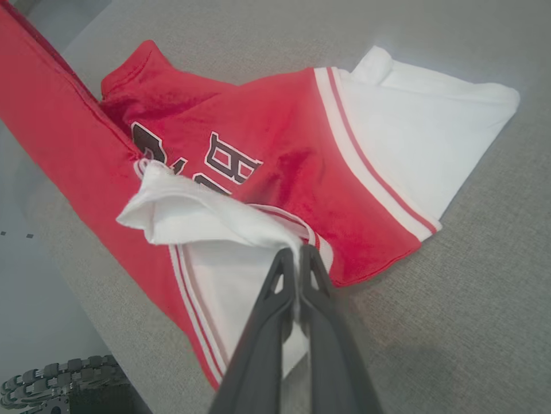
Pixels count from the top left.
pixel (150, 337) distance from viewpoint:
22.5 centimeters
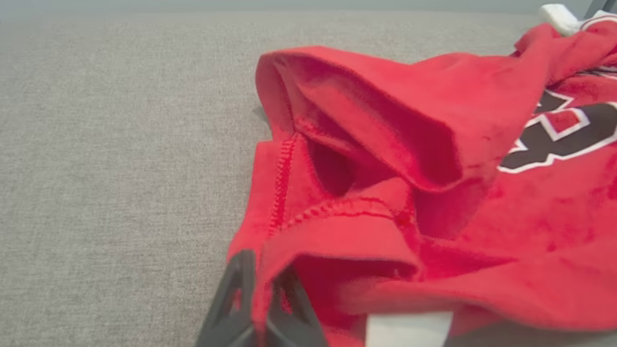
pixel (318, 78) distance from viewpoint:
18.9 centimeters
